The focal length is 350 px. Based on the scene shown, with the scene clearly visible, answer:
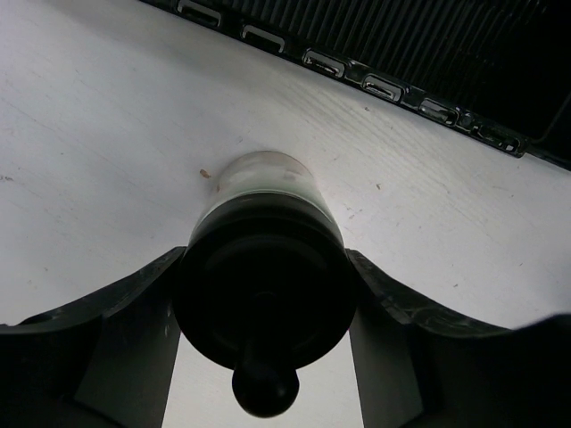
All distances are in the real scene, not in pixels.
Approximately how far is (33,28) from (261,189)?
0.15 metres

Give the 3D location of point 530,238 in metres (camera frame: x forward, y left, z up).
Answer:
(0.232, -0.168, -0.014)

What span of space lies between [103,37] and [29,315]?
0.624 feet

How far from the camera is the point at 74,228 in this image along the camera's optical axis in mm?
220

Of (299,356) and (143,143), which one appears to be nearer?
(299,356)

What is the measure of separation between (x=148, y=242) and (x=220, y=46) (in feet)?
0.41

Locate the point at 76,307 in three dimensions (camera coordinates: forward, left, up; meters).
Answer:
(0.085, 0.050, -0.022)

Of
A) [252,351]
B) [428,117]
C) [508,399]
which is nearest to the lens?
[508,399]

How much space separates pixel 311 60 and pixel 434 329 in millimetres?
119

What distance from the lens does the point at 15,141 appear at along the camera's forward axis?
0.20 m

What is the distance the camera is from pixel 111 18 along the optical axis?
180 mm

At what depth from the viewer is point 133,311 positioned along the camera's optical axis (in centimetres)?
9.1

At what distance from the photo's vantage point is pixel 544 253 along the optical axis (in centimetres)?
23.6

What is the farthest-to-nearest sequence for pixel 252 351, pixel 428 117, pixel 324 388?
pixel 324 388
pixel 428 117
pixel 252 351

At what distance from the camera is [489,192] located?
22.0 cm

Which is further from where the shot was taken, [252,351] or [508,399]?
[252,351]

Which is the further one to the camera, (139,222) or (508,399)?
(139,222)

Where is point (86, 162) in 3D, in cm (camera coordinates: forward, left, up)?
(20.6, 11.3, 3.2)

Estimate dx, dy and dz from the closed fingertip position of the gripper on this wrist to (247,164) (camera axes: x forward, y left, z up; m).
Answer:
(0.046, 0.012, 0.046)

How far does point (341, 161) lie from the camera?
210mm

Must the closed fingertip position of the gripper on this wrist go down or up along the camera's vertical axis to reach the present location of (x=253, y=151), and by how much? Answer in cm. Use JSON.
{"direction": "up", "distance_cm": 5.6}

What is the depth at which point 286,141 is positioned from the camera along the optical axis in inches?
8.07

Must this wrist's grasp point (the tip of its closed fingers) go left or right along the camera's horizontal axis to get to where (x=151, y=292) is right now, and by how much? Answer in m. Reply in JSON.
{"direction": "left", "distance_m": 0.032}

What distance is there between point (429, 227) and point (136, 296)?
7.54 inches

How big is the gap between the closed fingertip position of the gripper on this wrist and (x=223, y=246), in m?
0.04

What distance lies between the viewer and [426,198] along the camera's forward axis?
220 mm

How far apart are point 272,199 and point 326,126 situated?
0.09 metres
